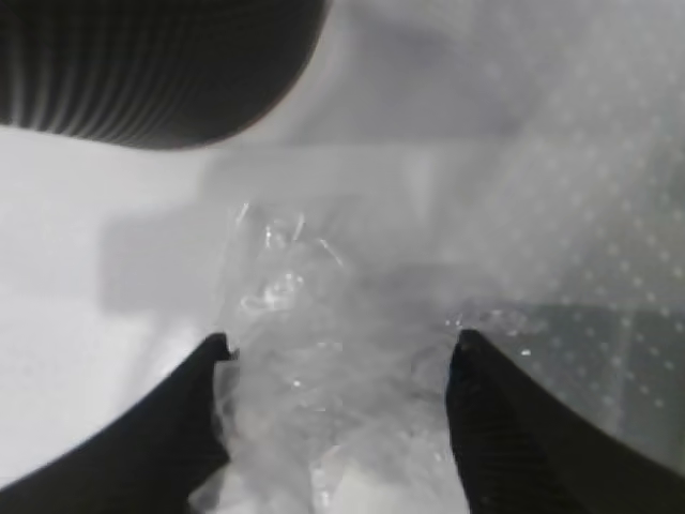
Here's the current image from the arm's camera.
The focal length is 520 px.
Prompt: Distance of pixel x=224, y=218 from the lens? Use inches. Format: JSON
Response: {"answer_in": 5.1}

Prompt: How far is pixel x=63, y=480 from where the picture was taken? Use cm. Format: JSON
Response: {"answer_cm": 6.6}

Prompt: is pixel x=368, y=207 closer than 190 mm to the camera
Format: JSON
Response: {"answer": true}

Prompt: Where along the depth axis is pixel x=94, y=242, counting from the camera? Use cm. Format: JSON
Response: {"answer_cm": 12.9}

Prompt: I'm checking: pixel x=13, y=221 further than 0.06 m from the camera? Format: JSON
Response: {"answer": true}

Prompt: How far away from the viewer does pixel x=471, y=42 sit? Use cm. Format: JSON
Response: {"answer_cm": 12.6}

